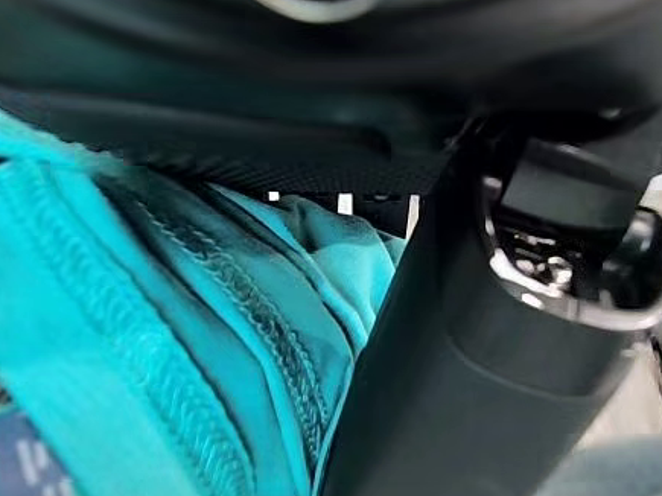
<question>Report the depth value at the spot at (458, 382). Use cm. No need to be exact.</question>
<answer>5 cm</answer>
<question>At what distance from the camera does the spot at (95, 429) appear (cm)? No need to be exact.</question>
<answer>7 cm</answer>
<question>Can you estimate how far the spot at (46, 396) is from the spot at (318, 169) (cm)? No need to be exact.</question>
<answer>5 cm</answer>
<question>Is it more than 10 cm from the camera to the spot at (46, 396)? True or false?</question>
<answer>False</answer>
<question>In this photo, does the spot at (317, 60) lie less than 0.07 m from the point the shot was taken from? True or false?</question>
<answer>True</answer>
